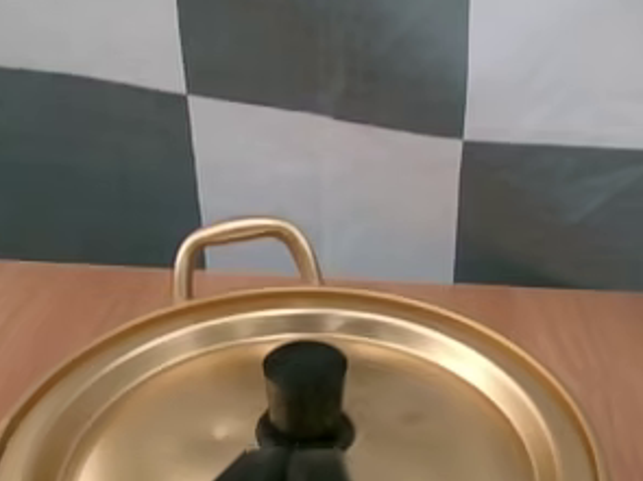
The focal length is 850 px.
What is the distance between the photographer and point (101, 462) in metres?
0.243

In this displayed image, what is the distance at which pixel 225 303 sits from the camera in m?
0.300

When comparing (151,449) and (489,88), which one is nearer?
(151,449)

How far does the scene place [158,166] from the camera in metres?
0.509

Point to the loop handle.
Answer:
(247, 247)

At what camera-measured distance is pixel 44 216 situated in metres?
0.552

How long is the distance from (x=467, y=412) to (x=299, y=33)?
0.250 meters

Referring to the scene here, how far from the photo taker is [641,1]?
416 mm

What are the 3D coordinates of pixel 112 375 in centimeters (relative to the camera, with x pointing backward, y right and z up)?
(-26.9, -6.5, -4.2)

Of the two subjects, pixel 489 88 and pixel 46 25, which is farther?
pixel 46 25

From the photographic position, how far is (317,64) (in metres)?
0.448

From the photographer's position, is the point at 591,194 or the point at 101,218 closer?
the point at 591,194

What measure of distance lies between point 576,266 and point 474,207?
65 mm

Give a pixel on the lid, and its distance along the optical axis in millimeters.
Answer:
(140, 477), 239 millimeters

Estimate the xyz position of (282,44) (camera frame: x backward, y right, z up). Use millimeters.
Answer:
(-450, -20, 102)

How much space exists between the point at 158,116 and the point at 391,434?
294 millimetres

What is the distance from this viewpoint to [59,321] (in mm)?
429

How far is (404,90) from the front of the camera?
441 millimetres

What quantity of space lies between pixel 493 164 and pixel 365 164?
0.069m
